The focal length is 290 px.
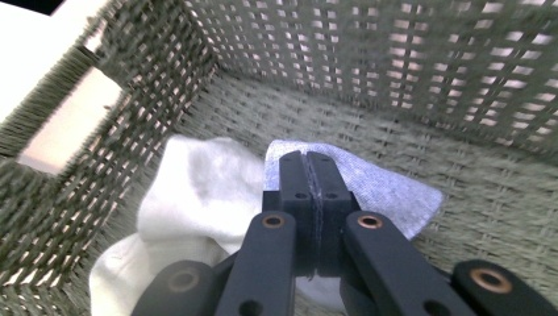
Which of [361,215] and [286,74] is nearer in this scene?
[361,215]

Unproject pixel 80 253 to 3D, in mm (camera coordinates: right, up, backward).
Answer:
(-169, -83, -243)

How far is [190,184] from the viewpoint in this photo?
172 millimetres

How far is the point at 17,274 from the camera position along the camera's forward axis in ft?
0.679

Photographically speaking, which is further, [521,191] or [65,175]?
[65,175]

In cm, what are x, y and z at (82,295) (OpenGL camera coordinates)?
(-16.1, -11.4, -23.2)

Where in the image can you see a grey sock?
(387, 188)

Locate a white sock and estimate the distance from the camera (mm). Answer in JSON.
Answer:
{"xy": [191, 198], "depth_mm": 167}

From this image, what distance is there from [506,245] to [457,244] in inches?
0.98

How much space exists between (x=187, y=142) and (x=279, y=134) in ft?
0.261

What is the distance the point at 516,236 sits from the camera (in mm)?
164

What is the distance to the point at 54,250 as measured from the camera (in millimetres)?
222

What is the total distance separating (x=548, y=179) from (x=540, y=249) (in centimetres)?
4.3

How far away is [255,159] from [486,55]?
0.492 ft

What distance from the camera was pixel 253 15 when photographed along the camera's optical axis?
209mm

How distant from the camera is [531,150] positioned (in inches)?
7.08

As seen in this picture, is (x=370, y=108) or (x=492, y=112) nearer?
(x=492, y=112)

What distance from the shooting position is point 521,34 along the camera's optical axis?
12.8cm

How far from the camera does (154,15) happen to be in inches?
8.79
